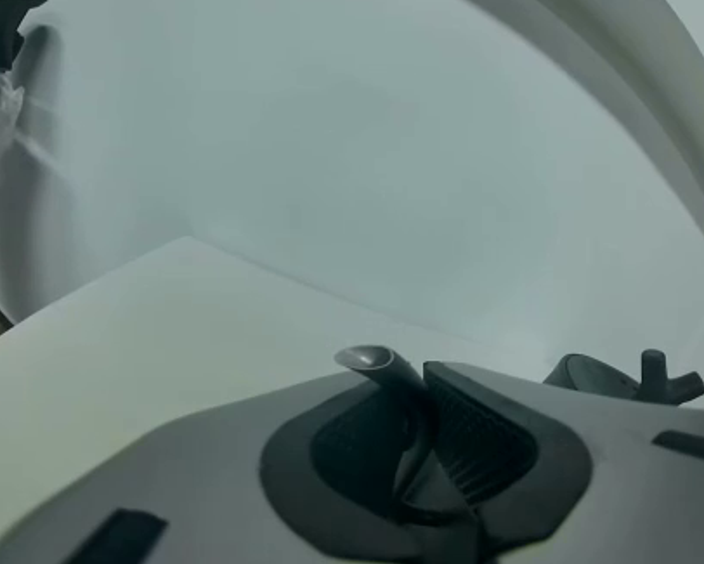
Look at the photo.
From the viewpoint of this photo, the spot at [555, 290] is 0.462 metres away.
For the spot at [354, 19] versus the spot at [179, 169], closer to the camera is the spot at [354, 19].
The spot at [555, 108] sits 0.312 metres from the camera.
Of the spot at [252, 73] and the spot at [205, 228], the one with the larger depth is the spot at [205, 228].
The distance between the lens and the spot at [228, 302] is 0.392 metres.
